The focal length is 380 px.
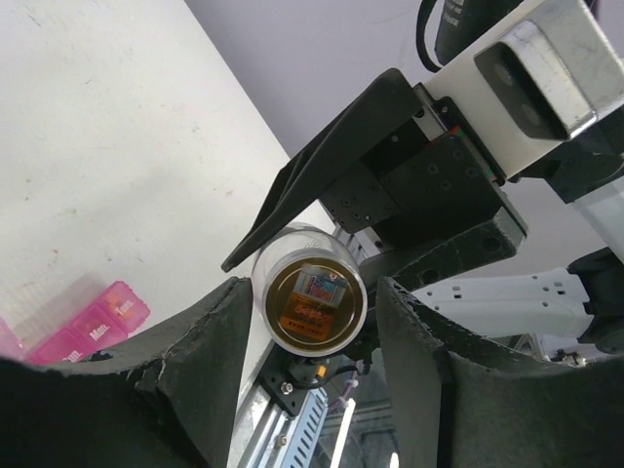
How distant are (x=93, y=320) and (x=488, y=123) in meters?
0.292

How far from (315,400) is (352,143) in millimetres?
401

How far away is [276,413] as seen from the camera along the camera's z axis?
0.425 meters

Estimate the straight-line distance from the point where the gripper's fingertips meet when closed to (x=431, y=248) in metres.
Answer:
0.069

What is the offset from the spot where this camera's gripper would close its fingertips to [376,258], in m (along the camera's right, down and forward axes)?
(0.038, -0.005, 0.079)

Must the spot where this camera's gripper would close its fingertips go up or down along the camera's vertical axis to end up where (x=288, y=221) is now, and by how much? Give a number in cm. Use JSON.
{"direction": "up", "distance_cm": 2.6}

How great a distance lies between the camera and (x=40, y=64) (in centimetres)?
35.7

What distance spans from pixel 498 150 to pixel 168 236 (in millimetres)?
329

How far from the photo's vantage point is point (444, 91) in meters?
0.170

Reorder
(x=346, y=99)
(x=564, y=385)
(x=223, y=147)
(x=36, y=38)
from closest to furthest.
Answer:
(x=564, y=385)
(x=36, y=38)
(x=223, y=147)
(x=346, y=99)

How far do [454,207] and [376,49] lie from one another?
19.84 inches

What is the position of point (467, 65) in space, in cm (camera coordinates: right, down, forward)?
(6.5, -7.2, 15.9)

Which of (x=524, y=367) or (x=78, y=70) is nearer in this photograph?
(x=524, y=367)

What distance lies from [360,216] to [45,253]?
0.819 feet

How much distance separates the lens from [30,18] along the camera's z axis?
369 mm

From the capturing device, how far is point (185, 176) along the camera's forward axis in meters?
0.454

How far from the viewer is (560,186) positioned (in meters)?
0.251

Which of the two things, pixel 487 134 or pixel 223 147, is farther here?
pixel 223 147

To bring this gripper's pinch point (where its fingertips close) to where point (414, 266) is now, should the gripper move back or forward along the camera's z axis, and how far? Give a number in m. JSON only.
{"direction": "forward", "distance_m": 0.038}

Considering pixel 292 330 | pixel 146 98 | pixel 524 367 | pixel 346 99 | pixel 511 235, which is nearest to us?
pixel 524 367

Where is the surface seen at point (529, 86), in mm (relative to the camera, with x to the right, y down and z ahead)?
(73, -51, 127)

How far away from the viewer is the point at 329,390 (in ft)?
1.695

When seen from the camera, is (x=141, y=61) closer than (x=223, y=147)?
Yes

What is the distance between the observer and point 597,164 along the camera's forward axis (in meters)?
0.229

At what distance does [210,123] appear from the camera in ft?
1.743

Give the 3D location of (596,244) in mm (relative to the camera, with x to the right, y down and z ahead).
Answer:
(474, 11, 631)

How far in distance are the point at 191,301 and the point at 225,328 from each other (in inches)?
12.18
